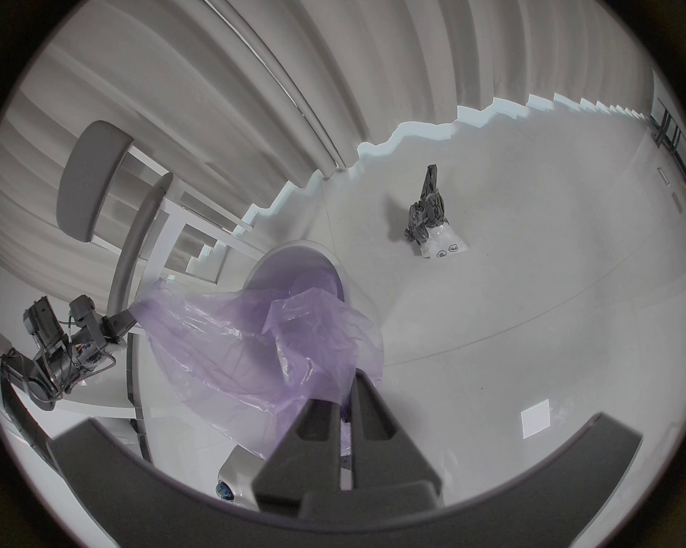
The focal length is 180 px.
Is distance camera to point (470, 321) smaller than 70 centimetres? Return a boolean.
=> true
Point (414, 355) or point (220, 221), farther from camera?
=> point (220, 221)
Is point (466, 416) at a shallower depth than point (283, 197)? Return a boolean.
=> true
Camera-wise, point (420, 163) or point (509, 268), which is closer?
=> point (509, 268)
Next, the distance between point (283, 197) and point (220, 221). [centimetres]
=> 33.0
